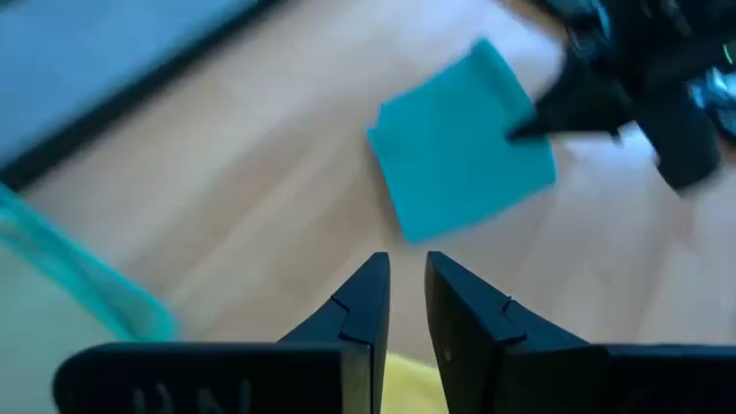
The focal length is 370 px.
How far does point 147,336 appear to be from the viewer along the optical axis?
0.281 meters

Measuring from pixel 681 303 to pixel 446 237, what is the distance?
27.7cm

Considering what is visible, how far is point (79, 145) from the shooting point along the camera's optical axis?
32.4cm

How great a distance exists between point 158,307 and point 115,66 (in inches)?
9.54

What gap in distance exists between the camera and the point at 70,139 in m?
0.323

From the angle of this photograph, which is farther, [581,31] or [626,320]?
[626,320]

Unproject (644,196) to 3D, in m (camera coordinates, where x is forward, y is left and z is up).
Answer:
(0.448, -0.332, 0.018)

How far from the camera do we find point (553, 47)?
512mm

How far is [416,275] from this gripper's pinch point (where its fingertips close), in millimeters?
246

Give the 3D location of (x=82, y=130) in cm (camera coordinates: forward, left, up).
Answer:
(32.8, 25.8, 7.2)

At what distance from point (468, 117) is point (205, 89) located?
260 millimetres

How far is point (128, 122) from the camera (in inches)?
13.48

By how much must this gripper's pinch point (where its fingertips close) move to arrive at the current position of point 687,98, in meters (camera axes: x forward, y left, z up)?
(0.116, -0.183, 0.088)

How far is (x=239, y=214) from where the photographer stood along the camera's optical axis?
0.335 m

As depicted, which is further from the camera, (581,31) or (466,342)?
(581,31)

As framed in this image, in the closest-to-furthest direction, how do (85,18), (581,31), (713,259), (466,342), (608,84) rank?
1. (466,342)
2. (608,84)
3. (581,31)
4. (85,18)
5. (713,259)

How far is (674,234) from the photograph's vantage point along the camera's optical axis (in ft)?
1.432

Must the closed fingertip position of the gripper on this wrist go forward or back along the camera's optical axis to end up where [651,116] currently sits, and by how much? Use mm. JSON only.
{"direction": "forward", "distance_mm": 118}

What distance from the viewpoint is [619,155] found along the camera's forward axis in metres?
0.463

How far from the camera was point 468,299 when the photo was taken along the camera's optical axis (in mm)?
76

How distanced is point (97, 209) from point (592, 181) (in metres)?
0.510

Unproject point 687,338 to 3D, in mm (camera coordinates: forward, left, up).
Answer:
(388, -333, -135)

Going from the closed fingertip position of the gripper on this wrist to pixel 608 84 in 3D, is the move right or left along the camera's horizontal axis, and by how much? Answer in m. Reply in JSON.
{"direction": "right", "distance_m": 0.160}

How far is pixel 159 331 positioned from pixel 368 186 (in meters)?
0.217

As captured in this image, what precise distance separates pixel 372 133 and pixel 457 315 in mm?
319

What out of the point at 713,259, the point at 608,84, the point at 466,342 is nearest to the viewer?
the point at 466,342

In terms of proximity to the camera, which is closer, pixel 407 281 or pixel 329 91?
pixel 407 281
